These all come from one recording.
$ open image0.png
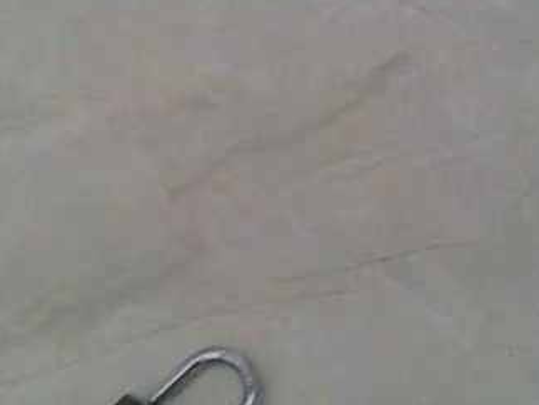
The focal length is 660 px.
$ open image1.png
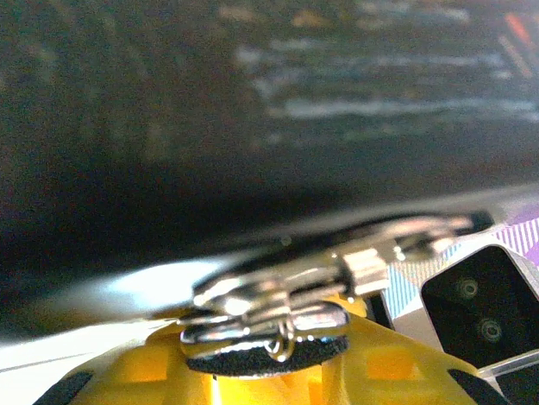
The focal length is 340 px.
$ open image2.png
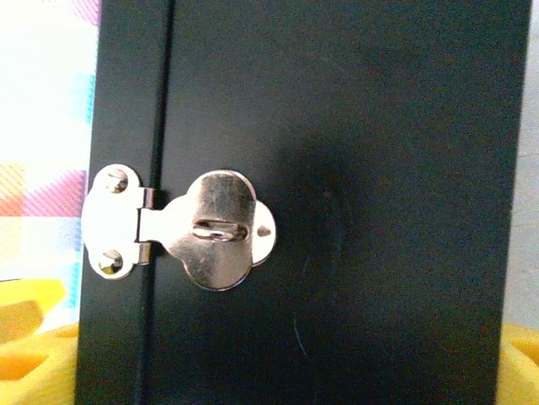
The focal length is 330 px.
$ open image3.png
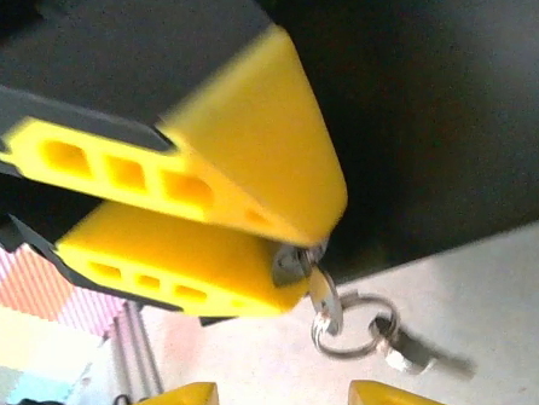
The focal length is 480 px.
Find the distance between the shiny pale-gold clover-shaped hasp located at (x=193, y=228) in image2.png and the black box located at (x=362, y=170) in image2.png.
37 mm.
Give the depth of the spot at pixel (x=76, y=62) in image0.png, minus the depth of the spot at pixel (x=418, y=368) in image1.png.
178 mm.
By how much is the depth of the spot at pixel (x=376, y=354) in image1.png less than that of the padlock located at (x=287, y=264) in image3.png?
39 mm.
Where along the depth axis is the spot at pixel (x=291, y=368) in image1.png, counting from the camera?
68 mm.
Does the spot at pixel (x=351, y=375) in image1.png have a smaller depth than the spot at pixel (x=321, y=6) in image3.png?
Yep.
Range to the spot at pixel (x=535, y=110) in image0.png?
211 mm.
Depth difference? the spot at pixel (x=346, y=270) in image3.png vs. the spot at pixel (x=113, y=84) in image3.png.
41 mm.
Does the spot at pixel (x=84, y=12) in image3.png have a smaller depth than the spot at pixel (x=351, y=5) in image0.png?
Yep.
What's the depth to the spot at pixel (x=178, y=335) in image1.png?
75 mm.
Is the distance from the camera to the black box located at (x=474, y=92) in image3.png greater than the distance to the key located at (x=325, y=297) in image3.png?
Nope.
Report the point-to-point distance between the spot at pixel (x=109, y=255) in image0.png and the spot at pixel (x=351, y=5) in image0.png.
122 mm.
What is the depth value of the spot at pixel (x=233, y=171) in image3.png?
84 mm.
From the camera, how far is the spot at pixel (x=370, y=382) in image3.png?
86 mm.
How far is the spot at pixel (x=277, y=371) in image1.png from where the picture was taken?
67 mm.
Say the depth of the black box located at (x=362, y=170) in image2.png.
67 mm.
